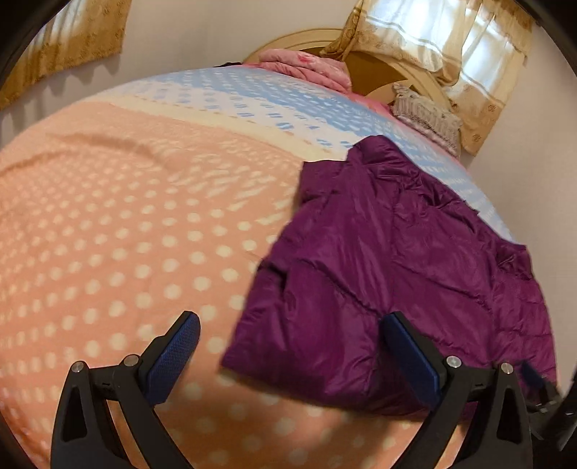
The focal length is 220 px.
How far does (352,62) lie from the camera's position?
123.3cm

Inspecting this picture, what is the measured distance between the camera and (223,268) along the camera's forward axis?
13.9 cm

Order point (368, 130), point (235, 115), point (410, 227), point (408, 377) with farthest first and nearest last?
1. point (368, 130)
2. point (235, 115)
3. point (410, 227)
4. point (408, 377)

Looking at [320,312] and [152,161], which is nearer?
[320,312]

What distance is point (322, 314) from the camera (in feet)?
0.315

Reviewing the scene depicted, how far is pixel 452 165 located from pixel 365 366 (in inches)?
44.35

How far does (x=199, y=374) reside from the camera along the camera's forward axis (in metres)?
0.091

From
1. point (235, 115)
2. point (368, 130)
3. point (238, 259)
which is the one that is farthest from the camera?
point (368, 130)

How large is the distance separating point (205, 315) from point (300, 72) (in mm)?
1321

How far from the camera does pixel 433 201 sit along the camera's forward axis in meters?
0.218

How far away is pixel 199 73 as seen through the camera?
60.0 cm

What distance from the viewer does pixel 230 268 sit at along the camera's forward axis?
0.141 m

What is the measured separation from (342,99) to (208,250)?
0.989 m

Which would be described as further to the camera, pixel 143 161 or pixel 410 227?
pixel 143 161

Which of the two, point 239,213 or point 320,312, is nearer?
point 320,312

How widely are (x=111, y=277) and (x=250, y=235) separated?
0.345 feet

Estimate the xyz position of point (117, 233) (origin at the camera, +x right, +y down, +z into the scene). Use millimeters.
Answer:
(-125, -3, 128)

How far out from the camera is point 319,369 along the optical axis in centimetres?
8.0

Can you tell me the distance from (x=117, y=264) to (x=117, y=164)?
13.1 cm

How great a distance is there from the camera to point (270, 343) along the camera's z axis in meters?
0.083

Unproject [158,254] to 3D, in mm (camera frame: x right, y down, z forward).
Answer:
(-86, 12, 130)

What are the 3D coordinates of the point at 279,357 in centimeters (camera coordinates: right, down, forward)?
(-0.4, 5.0, 8.2)

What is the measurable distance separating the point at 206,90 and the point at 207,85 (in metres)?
0.065
